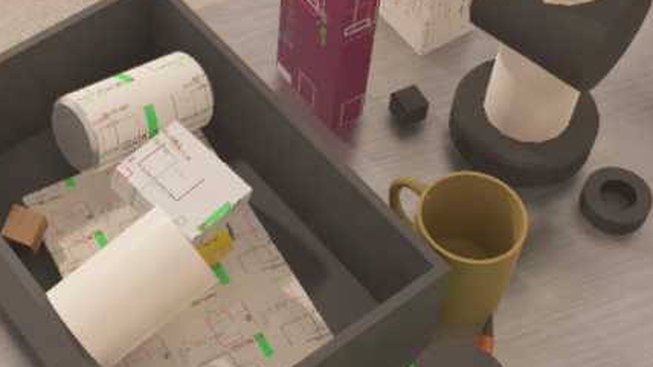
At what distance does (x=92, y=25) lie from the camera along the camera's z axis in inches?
42.25

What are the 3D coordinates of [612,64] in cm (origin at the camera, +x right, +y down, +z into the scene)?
(23.4, -9.8, 105.7)

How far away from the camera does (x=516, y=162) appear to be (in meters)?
1.112

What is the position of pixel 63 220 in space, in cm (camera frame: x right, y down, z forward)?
(-22.4, 3.2, 106.1)

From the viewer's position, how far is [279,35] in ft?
3.792

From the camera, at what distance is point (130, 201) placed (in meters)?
0.980

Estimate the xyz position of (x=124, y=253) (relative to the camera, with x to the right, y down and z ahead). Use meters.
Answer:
(-0.143, 0.050, 0.886)

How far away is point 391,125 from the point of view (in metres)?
1.168

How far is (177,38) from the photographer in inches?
43.59

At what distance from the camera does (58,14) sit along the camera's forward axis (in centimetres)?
201.0

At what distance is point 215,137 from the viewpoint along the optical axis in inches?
44.93

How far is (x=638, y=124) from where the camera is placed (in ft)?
3.905
